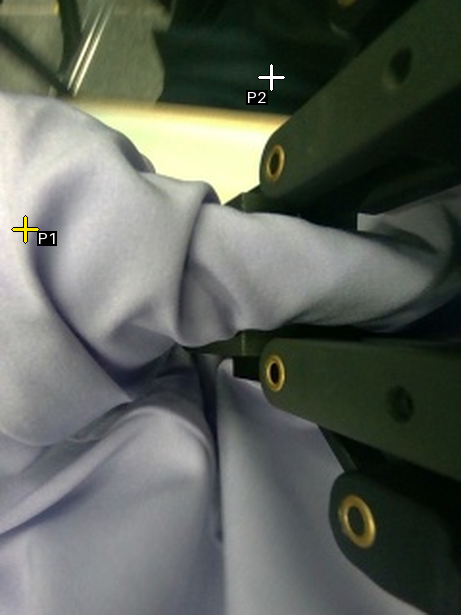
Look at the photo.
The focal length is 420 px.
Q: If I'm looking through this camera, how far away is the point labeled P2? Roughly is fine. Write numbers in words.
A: eleven inches
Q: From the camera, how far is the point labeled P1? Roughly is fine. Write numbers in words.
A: three inches
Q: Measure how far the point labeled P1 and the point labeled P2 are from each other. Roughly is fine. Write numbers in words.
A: ten inches
